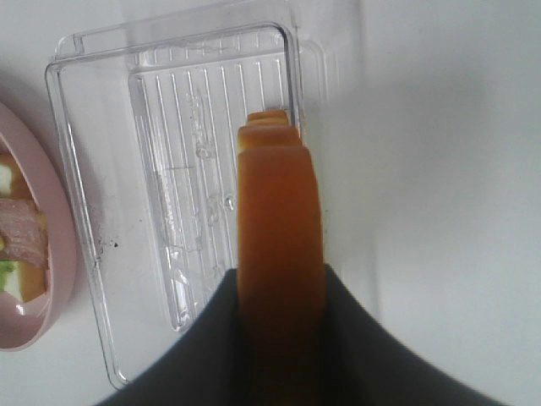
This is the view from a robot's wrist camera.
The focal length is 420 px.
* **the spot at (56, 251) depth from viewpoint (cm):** 27.2
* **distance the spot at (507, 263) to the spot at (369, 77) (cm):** 10.6
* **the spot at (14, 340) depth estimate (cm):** 33.0
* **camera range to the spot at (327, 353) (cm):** 7.5
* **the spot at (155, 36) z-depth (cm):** 24.0
